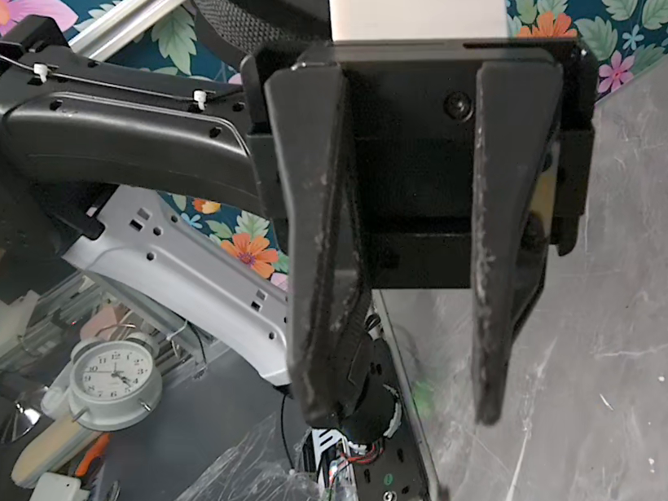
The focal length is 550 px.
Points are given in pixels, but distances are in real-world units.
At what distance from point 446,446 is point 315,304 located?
466 mm

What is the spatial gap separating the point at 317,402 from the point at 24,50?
0.32 metres

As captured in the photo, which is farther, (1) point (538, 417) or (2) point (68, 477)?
(2) point (68, 477)

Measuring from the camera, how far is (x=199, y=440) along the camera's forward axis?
29.44 inches

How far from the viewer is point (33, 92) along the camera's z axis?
33.7 centimetres

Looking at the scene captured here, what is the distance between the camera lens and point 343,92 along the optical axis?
0.458 ft

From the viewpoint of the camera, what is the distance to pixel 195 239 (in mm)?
467

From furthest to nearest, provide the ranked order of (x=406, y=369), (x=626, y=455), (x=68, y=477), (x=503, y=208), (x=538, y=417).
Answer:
(x=68, y=477), (x=406, y=369), (x=538, y=417), (x=626, y=455), (x=503, y=208)

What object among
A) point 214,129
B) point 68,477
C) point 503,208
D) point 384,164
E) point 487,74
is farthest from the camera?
point 68,477

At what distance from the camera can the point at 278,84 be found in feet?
0.47

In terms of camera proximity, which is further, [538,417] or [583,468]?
[538,417]

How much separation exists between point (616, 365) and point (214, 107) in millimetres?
394

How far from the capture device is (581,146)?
0.499ft

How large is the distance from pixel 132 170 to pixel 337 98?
0.23 meters

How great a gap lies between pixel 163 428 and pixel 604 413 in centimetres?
59.8

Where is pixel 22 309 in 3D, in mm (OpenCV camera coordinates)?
(-643, 119, 1321)

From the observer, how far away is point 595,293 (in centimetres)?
52.3

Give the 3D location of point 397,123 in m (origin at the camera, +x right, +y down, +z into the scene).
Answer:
(0.019, -0.033, 0.152)

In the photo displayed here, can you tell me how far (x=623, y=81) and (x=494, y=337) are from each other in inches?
32.07

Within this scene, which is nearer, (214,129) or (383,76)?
(383,76)

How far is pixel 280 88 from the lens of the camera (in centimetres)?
14.2

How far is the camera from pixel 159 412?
0.84 metres

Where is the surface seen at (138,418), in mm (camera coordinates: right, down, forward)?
(-262, 220, 829)
